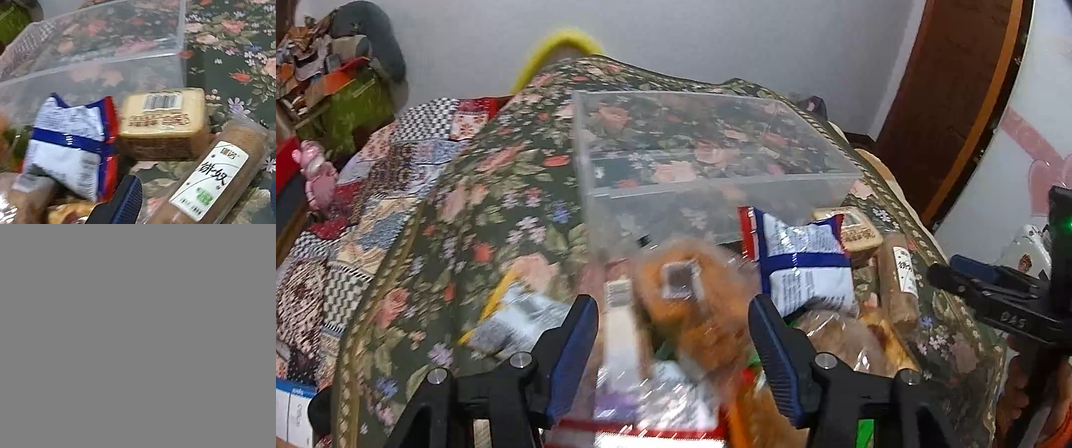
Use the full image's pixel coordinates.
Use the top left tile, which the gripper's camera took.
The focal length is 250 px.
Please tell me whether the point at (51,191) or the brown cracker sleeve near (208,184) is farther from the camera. point at (51,191)
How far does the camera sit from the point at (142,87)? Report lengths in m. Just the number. 0.238
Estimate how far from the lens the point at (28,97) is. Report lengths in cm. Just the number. 26.6
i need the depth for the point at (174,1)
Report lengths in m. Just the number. 0.314
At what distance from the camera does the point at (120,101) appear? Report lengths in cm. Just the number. 25.6
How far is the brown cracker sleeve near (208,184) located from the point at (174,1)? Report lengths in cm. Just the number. 25.1
